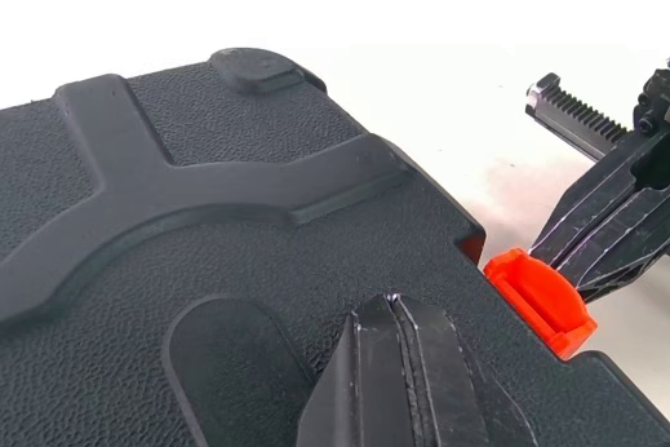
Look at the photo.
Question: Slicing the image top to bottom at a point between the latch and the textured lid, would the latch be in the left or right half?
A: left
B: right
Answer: B

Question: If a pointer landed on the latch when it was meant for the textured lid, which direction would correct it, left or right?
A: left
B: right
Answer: A

